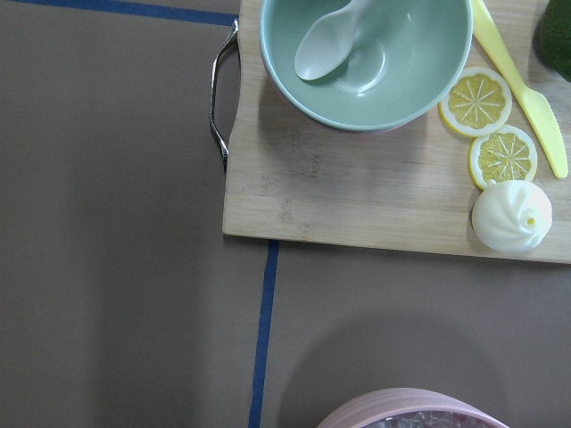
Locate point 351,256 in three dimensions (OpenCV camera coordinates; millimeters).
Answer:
(54, 37, 349)

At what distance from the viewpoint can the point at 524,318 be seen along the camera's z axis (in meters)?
0.36

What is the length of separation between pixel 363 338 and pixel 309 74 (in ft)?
0.72

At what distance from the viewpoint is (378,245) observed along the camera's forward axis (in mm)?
344

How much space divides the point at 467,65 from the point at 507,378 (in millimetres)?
269

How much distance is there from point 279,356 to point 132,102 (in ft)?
0.80

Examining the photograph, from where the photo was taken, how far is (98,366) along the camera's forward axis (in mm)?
343

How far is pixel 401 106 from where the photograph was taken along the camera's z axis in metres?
0.28

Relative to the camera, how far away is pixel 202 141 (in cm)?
34.3

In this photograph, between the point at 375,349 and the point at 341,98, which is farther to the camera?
the point at 375,349

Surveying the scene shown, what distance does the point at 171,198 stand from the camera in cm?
34.3

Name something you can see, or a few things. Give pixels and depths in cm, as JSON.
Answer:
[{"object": "pale spoon", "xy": [335, 40], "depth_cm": 29.9}, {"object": "wooden board", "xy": [357, 197], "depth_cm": 34.0}, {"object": "green bowl", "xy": [427, 81], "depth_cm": 28.3}]

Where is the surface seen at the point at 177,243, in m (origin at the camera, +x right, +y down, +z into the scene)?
(-0.091, 0.026, 0.344)

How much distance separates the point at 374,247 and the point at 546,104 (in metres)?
0.19

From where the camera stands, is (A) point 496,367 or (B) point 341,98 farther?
(A) point 496,367

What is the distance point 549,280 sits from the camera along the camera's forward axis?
35.6 centimetres

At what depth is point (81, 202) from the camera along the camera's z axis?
1.116ft

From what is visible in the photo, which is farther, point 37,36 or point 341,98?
point 37,36
